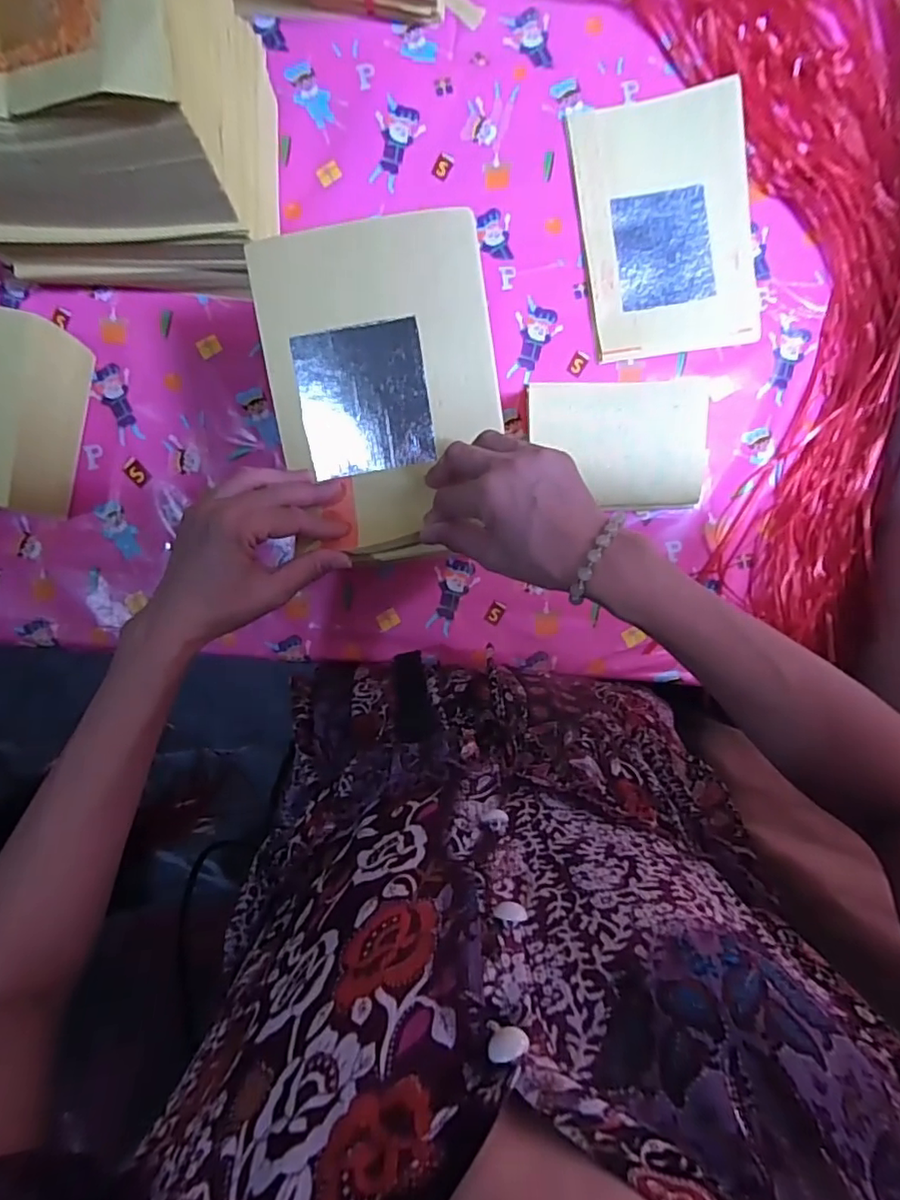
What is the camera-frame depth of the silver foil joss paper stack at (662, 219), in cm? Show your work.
Edge pixels: (651, 99), (687, 353)
Actual span parallel to the image plane ≈ 24.6 cm
Span in the image = sqrt((687 - 651)^2 + (353 - 99)^2) = 257 px
Focal length ≈ 610 px
Distance from the camera = focal length * actual span / span in the image = 610 * 24.6 / 257 = 58.4 cm
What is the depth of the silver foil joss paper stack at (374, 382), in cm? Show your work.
Edge pixels: (360, 220), (414, 543)
Actual span parallel to the image plane ≈ 23.0 cm
Span in the image = sqrt((414 - 360)^2 + (543 - 220)^2) = 327 px
Distance from the camera = focal length * actual span / span in the image = 610 * 23.0 / 327 = 42.9 cm
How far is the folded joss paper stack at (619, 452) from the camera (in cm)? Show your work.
Edge pixels: (528, 438), (706, 438)
Actual span parallel to the image plane ≈ 17.0 cm
Span in the image = 706 - 528 = 178 px
Distance from the camera = focal length * actual span / span in the image = 610 * 17.0 / 178 = 58.3 cm
